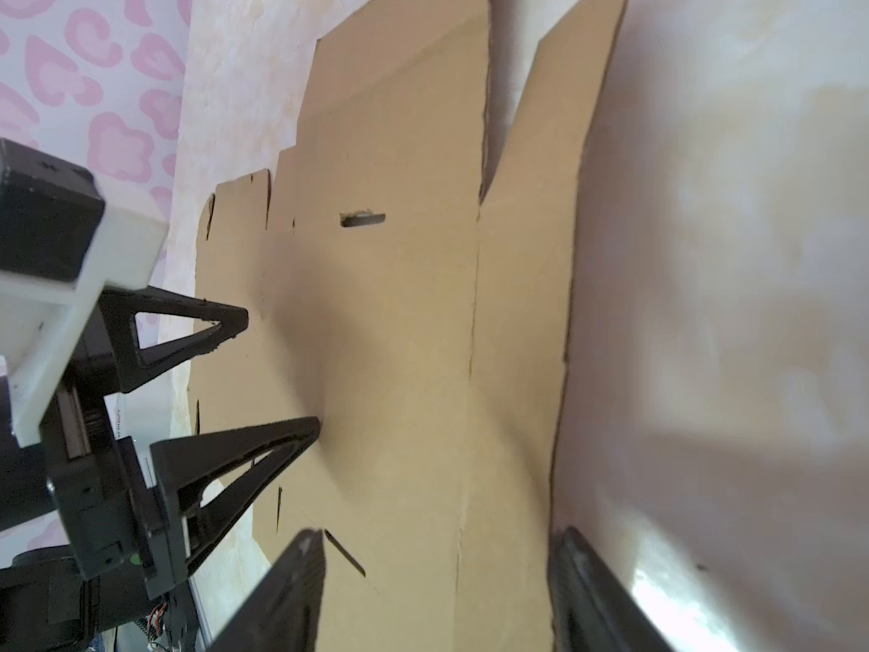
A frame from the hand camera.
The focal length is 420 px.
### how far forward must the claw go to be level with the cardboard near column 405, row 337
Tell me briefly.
9cm along the approach axis.

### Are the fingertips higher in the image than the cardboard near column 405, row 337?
No.

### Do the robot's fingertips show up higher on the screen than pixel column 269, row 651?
Yes.

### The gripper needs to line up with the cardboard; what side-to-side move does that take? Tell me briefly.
Looks like 1cm left.

